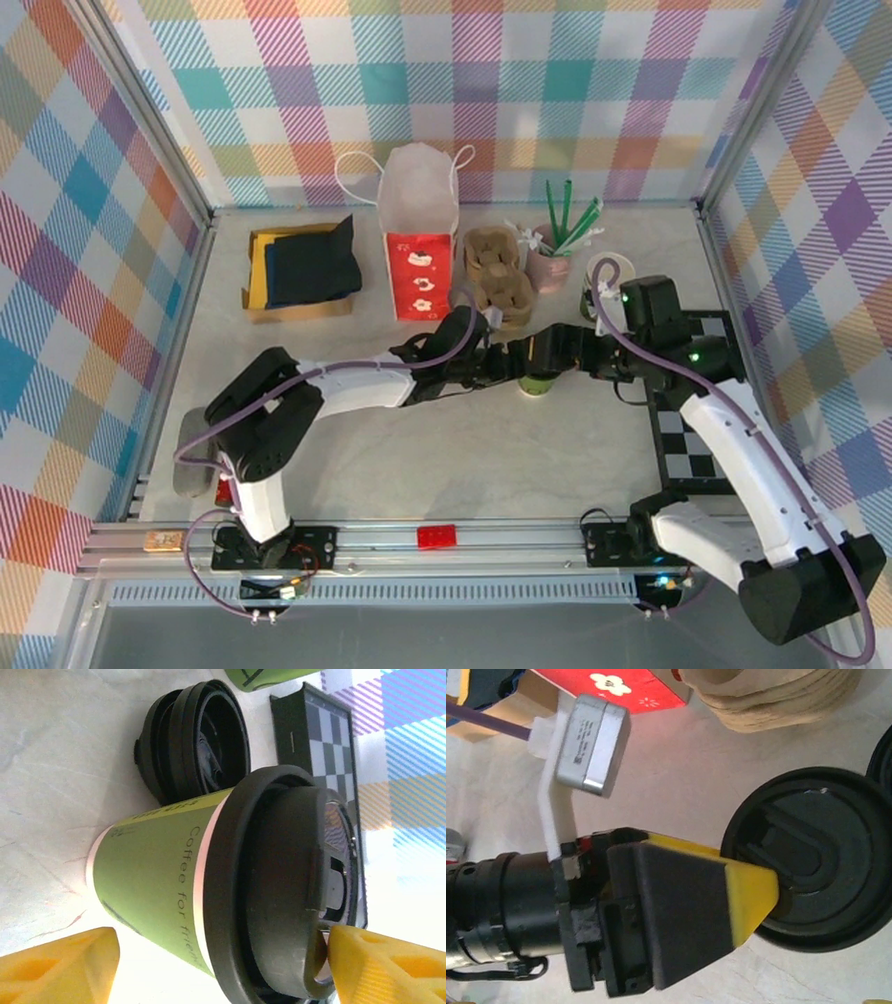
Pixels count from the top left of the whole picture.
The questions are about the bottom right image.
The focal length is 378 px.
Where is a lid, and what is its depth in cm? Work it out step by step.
Location: (830, 863)
Edge pixels: (782, 773), (862, 940)
Size in pixels = sqrt((862 - 782)^2 + (940 - 773)^2) = 185 px
True size ≈ 8.6 cm
Depth = focal length * true size / size in pixels = 378 * 8.6 / 185 = 17.6 cm
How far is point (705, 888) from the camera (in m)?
0.15
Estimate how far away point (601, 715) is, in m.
0.16
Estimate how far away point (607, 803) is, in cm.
41.2
